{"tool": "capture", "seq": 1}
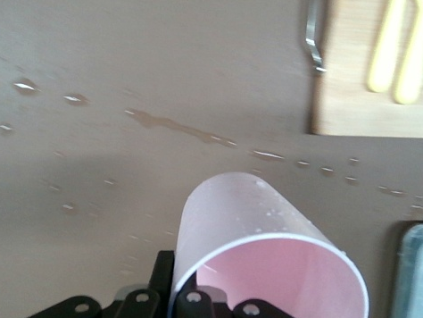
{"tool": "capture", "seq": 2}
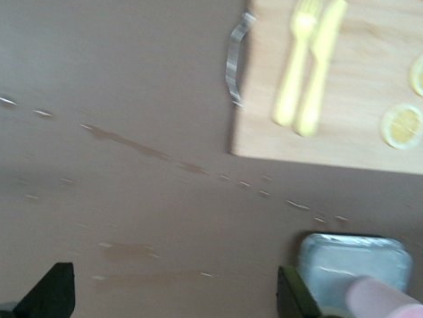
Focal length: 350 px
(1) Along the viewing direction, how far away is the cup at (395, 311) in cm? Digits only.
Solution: 39.0
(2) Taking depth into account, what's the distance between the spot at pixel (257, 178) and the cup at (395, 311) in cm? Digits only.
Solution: 21.6
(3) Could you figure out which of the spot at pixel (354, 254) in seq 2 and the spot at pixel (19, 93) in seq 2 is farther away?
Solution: spot at pixel (354, 254) in seq 2
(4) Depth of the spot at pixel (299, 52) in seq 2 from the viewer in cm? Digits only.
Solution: 42.9
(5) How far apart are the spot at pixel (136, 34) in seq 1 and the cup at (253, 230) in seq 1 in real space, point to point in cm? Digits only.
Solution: 25.6
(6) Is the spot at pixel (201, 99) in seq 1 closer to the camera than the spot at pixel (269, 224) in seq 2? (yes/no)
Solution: Yes.
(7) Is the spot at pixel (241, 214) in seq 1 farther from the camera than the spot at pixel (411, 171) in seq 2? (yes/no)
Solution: No.
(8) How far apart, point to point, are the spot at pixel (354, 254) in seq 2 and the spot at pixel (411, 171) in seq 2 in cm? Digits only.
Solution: 14.2
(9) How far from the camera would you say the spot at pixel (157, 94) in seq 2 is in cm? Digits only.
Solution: 42.8
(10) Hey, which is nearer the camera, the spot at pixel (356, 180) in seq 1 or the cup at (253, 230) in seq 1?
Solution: cup at (253, 230) in seq 1
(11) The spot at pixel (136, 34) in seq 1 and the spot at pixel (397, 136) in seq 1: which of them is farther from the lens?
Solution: spot at pixel (397, 136) in seq 1
